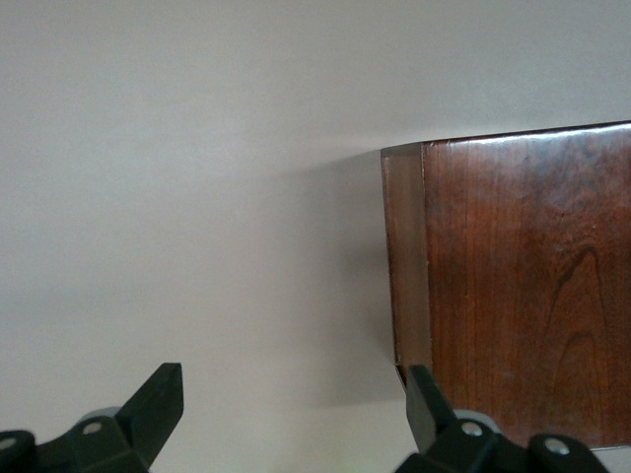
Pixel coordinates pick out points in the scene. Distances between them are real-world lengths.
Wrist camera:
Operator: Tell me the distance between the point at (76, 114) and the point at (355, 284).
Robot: about 47.2 cm
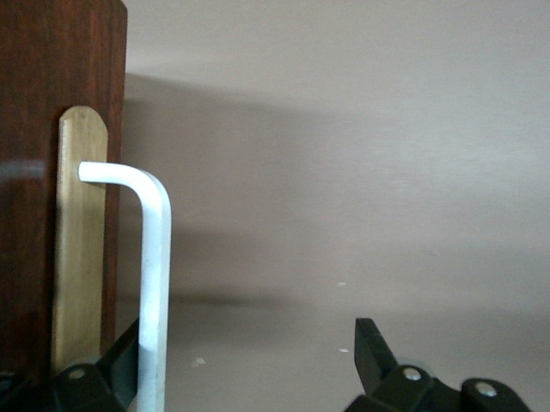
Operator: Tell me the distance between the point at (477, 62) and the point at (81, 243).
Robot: about 30.3 cm
